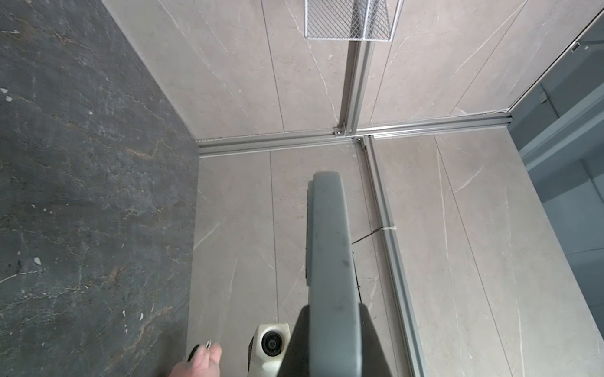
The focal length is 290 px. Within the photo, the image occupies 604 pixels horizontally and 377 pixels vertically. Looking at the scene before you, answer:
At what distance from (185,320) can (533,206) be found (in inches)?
36.13

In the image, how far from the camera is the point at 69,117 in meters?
0.369

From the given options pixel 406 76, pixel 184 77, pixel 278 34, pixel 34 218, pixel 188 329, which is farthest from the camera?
pixel 188 329

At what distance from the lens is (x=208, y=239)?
781 millimetres

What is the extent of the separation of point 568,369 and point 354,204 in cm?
59.7

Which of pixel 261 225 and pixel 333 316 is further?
pixel 261 225

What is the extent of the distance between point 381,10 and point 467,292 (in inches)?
25.09

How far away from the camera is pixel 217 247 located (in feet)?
2.539

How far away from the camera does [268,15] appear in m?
0.502

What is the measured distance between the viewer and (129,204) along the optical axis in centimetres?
48.0

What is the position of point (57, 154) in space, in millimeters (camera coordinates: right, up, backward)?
(-263, 37, -350)

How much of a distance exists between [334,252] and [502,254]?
83.7 centimetres

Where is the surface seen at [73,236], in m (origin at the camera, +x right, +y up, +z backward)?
(-0.254, -0.047, -0.368)

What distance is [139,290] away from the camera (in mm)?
494

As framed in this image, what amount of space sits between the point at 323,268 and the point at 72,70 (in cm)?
43.5

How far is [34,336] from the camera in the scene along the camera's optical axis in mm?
318

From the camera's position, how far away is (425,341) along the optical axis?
2.196 feet

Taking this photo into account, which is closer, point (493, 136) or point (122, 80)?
point (122, 80)

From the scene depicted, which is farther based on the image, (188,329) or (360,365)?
(188,329)

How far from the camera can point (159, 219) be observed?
22.36 inches

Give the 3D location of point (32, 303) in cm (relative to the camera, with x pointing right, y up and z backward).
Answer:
(-24.9, -9.9, -31.8)

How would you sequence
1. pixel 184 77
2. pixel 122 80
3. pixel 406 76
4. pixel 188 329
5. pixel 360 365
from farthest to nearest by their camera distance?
pixel 188 329 > pixel 406 76 > pixel 184 77 > pixel 122 80 > pixel 360 365

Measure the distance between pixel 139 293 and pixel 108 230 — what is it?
116 millimetres
